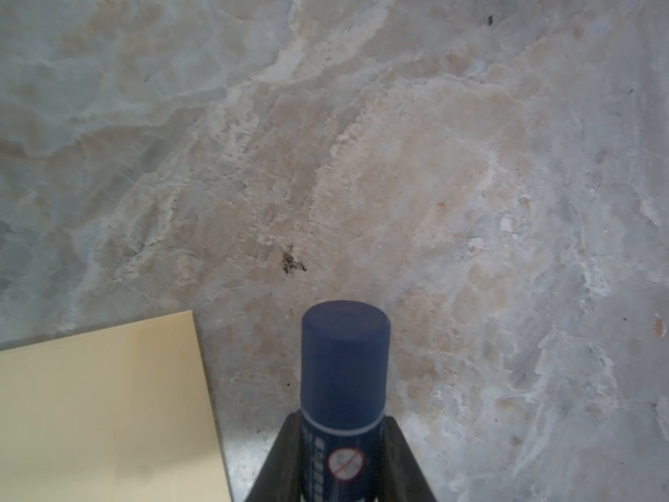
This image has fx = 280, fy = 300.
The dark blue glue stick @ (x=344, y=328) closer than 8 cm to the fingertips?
yes
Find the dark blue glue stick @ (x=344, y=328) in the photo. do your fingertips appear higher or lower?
lower
